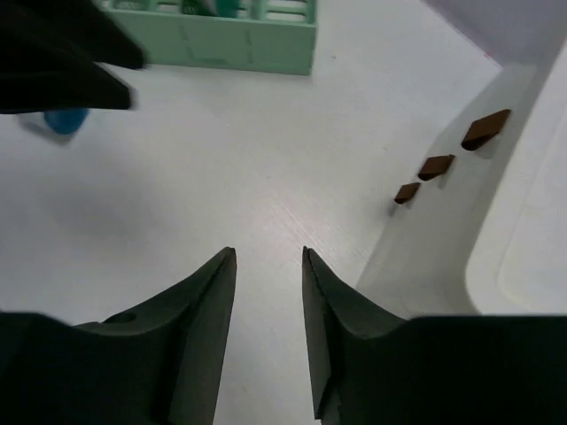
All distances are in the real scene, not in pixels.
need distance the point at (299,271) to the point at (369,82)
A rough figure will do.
28 centimetres.
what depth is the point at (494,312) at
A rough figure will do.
17 centimetres.
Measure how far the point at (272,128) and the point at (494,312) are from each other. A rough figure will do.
35 centimetres.
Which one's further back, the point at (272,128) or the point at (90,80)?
The point at (272,128).
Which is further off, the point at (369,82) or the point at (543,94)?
The point at (369,82).
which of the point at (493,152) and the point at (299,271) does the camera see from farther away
The point at (299,271).
